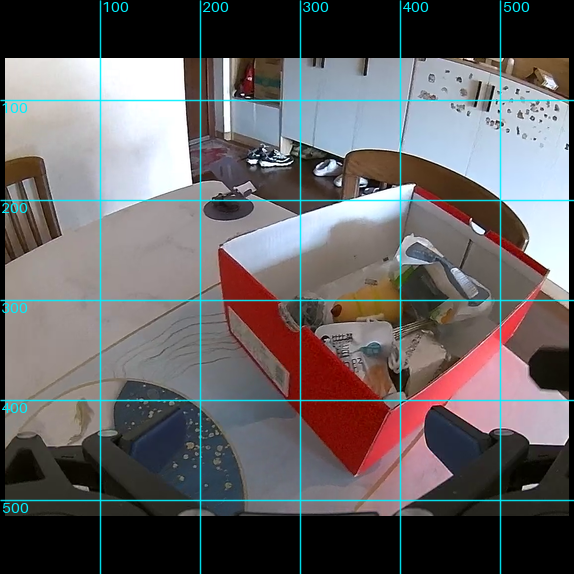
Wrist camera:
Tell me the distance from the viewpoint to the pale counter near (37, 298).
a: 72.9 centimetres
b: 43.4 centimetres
b
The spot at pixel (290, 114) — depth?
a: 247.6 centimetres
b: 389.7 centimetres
a
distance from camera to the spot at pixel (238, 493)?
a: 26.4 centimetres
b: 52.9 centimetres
a
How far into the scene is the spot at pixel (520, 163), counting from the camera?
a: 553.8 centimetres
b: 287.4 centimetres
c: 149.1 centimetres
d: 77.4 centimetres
c
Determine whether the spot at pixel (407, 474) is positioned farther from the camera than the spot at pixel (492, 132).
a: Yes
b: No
b
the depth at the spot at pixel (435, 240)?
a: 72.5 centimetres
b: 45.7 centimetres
b
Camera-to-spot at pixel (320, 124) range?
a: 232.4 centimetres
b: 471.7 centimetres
a
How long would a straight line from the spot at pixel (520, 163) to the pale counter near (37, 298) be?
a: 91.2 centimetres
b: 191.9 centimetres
b
